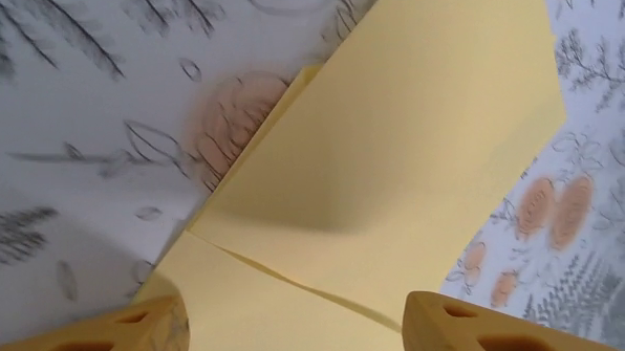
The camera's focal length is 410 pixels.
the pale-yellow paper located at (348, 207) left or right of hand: Right
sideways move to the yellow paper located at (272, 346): Left by 0.5 cm
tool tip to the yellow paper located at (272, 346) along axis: 0.9 cm
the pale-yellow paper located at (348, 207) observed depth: 11.0 cm
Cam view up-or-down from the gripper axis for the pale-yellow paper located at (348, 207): Up
